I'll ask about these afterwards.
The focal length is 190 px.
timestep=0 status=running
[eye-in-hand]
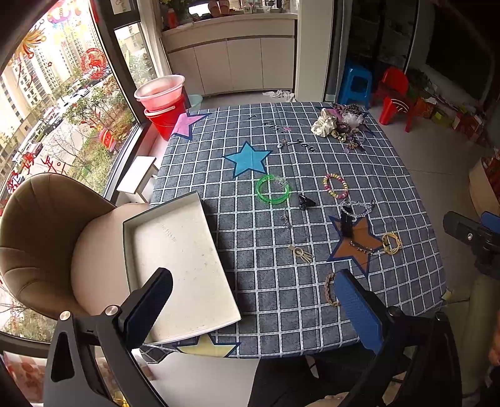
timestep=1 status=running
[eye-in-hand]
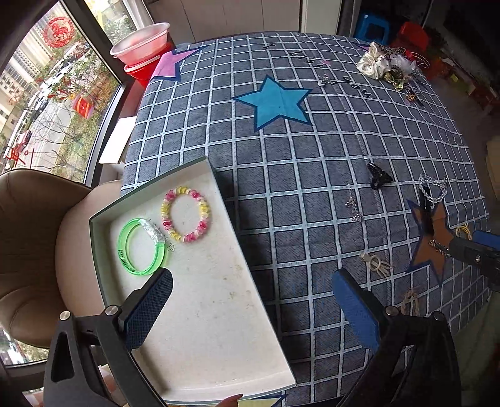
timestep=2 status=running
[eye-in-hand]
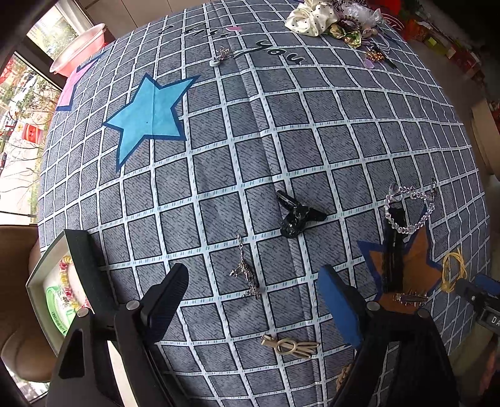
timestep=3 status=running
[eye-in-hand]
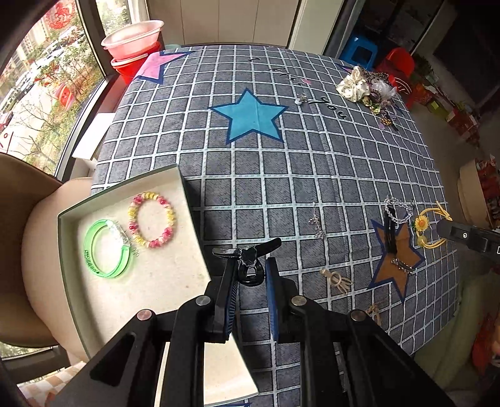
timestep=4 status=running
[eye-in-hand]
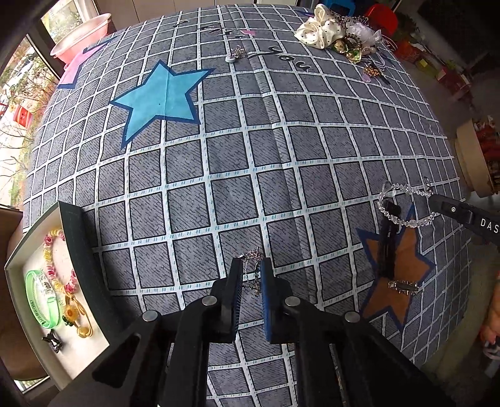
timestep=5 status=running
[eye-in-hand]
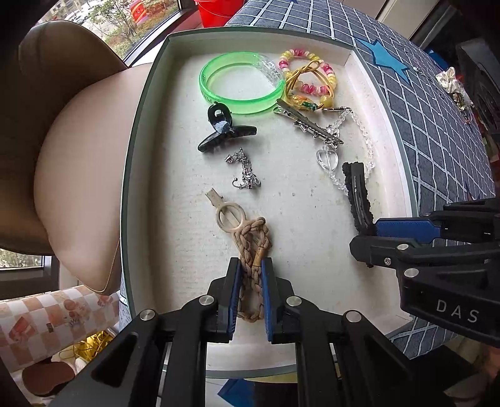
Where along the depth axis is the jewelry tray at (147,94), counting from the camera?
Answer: roughly 11.3 cm
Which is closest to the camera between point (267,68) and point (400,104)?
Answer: point (267,68)
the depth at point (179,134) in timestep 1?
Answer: roughly 27.1 cm
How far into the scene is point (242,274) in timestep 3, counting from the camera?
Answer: roughly 12.0 cm
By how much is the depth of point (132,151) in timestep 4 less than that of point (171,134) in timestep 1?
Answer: 11.7 cm
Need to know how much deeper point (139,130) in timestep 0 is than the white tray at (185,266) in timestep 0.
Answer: roughly 91.2 cm
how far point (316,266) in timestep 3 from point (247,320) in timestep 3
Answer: roughly 10.9 cm
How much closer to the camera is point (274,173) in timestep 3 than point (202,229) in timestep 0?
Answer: 15.0 cm
